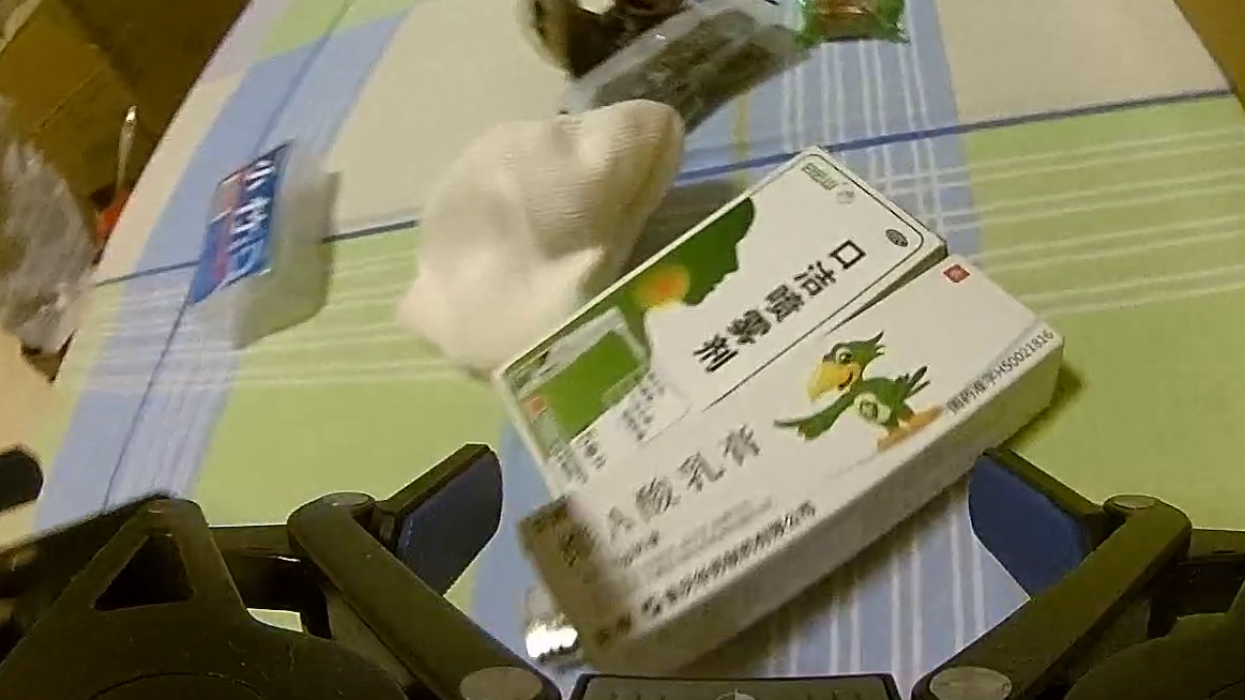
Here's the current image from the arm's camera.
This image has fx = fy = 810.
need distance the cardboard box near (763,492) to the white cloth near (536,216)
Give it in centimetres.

11.2 cm

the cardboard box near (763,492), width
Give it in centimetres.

4.6 cm

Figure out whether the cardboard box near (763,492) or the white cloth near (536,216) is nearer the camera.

The cardboard box

